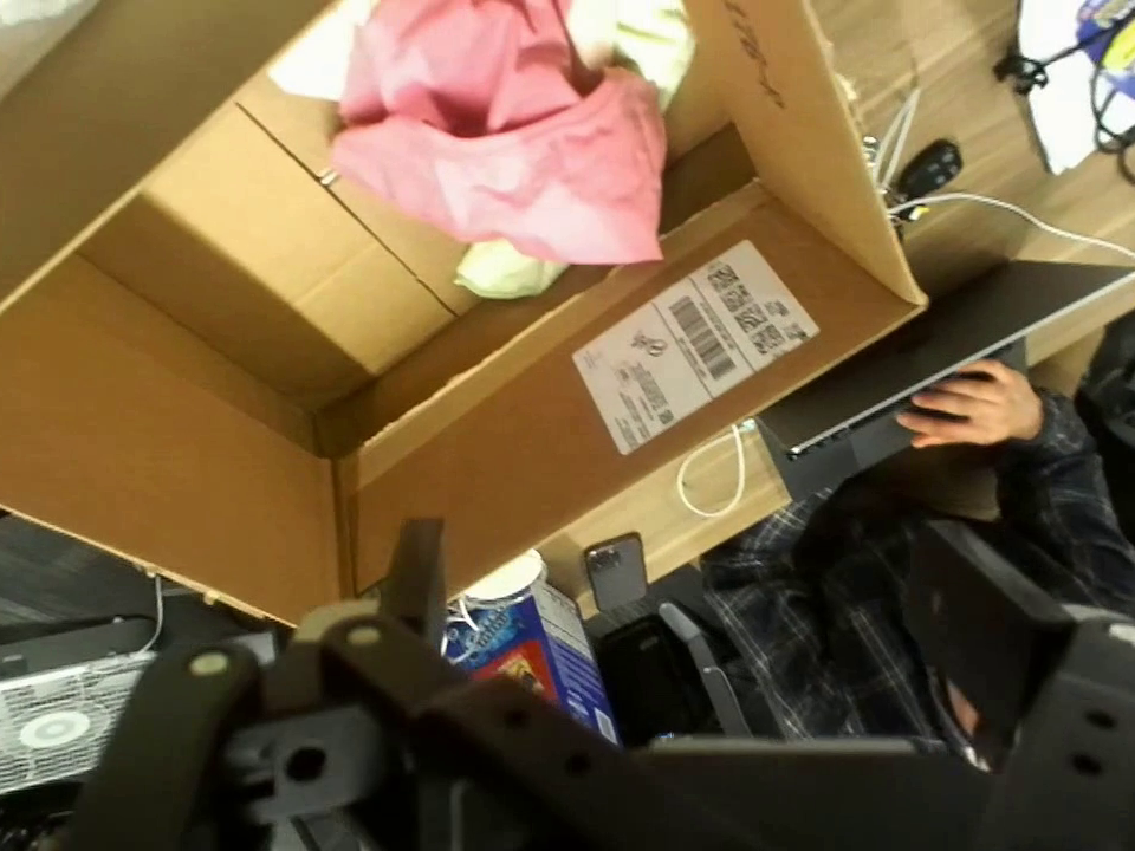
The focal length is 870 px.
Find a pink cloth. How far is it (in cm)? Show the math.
Pixel: (510, 157)
Edge pixels: (344, 121), (663, 136)
Apparent span = √((663 - 344)² + (136 - 121)²) = 319 px
Actual span ≈ 21.9 cm
Depth = focal length · actual span / apparent span = 870 · 21.9 / 319 = 59.7 cm
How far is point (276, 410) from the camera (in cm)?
75.0
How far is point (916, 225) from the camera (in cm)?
85.2
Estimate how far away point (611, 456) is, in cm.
60.1
